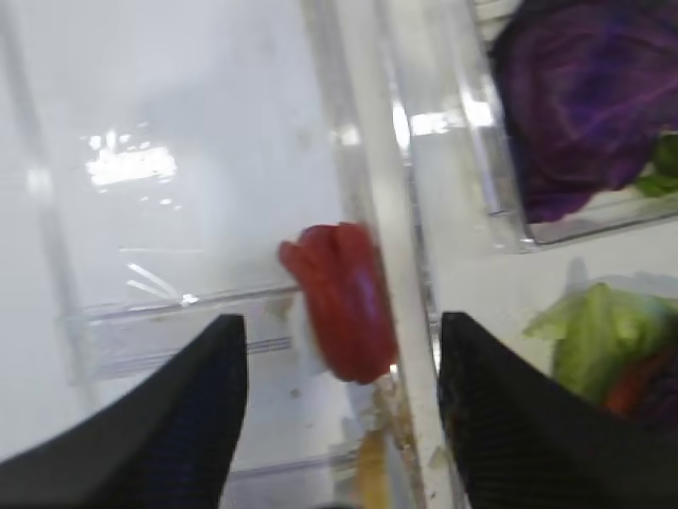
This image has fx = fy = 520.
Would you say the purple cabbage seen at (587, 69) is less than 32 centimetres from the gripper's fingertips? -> Yes.
